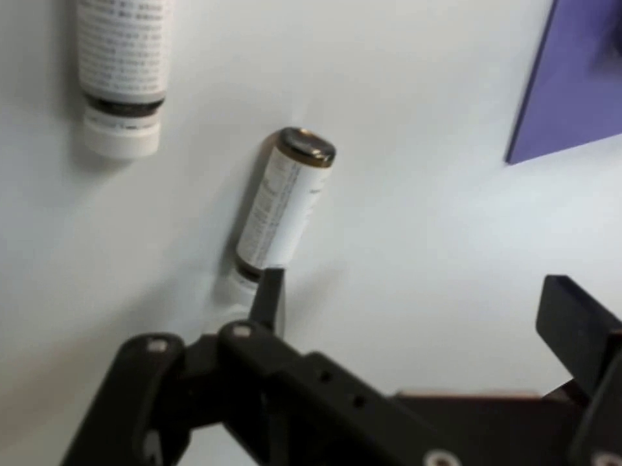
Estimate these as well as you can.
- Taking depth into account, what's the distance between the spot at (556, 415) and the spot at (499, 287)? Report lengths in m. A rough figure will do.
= 0.27
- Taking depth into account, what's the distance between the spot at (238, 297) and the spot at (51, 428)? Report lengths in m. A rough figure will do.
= 0.11
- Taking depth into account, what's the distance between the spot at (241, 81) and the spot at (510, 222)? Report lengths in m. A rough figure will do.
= 0.21
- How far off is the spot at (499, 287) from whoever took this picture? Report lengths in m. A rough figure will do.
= 0.35
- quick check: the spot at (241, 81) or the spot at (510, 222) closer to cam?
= spot at (241, 81)
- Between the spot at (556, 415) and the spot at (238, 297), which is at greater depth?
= spot at (238, 297)
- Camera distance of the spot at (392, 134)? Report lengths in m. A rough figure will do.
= 0.22
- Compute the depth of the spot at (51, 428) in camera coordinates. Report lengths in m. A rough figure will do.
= 0.23
